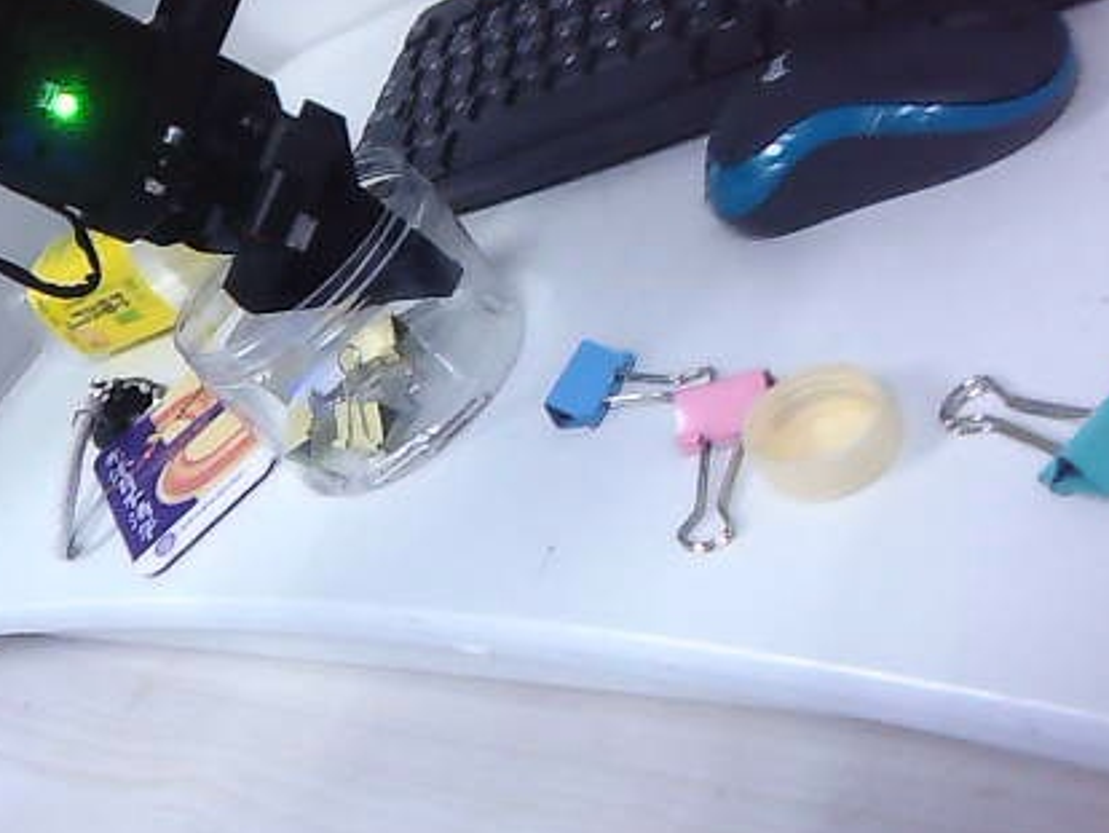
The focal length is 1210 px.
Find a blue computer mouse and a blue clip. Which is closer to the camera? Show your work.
Blue computer mouse: at (858, 119), depth ≈ 31.6 cm
Blue clip: at (596, 373), depth ≈ 35.1 cm
Compare the depths: 31.6 < 35.1
Closer: blue computer mouse
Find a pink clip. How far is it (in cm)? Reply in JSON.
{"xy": [708, 408], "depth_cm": 30.8}
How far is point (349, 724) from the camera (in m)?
0.42
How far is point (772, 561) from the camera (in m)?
0.27
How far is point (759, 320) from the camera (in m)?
0.33
